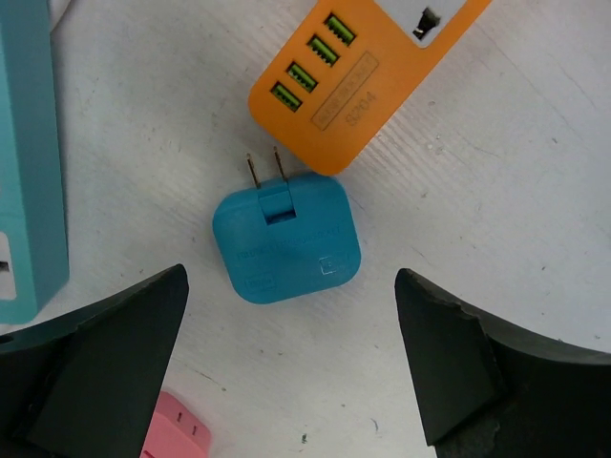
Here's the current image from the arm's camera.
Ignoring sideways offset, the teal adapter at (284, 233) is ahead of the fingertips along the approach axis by 3 centimeters.
